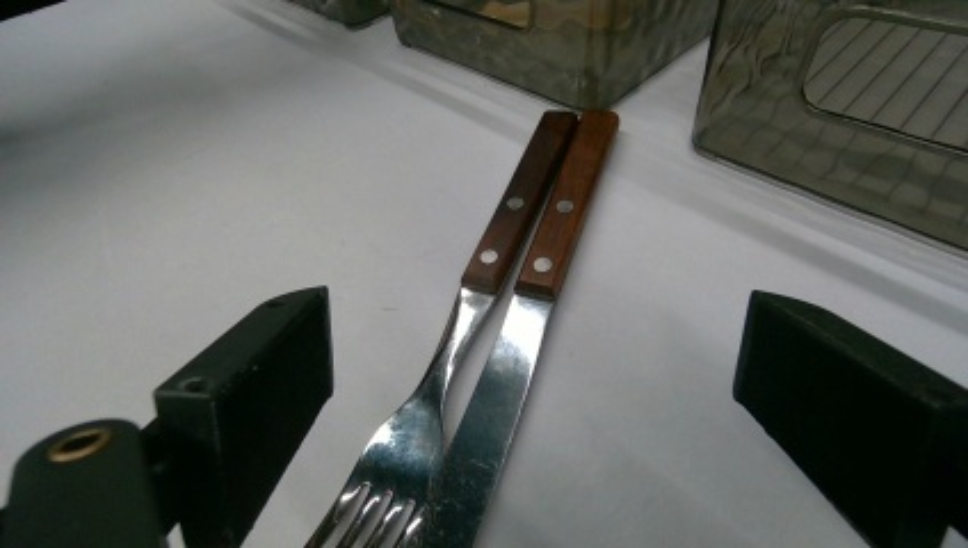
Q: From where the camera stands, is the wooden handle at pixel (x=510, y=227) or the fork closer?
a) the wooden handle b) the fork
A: b)
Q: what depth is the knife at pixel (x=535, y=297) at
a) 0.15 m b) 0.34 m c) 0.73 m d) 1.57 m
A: a)
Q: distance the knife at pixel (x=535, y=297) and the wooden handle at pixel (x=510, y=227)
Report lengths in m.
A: 0.03 m.
